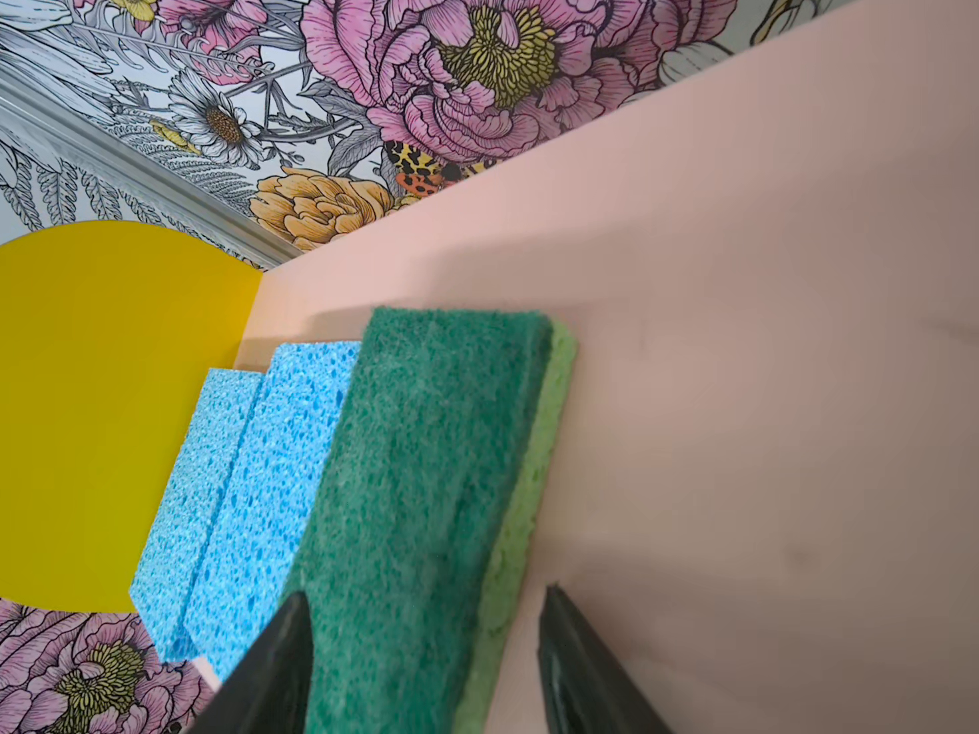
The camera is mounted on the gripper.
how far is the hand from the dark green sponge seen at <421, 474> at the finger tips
0.030m
